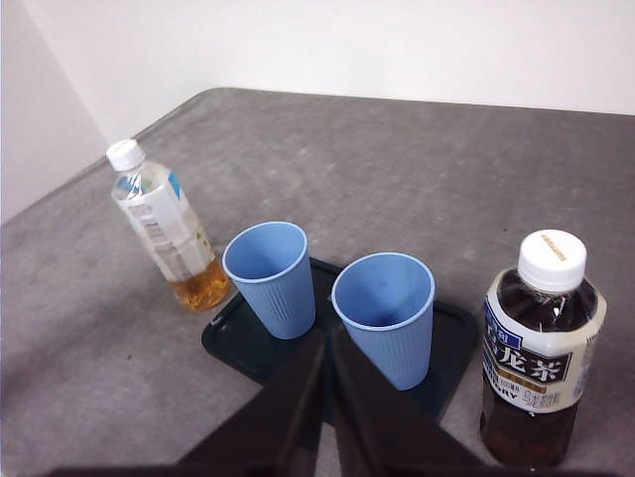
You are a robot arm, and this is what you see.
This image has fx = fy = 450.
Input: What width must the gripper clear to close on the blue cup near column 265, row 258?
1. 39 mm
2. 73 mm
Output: 2
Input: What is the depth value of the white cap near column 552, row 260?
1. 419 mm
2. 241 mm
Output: 2
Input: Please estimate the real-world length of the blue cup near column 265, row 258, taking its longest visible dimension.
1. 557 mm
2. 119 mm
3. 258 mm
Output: 2
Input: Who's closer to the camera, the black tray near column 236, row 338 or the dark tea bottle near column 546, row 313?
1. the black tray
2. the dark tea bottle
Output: 2
